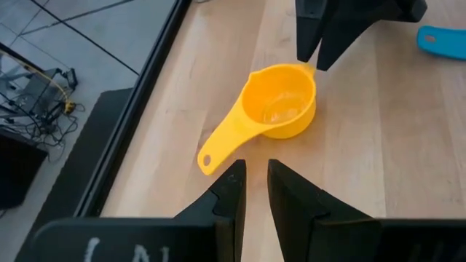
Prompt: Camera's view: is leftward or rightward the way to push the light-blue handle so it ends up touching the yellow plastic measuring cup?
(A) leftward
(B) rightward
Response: (A)

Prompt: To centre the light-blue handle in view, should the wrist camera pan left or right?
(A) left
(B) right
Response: (B)

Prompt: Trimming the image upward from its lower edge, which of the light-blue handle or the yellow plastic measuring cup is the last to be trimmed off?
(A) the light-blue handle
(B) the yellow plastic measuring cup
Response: (A)

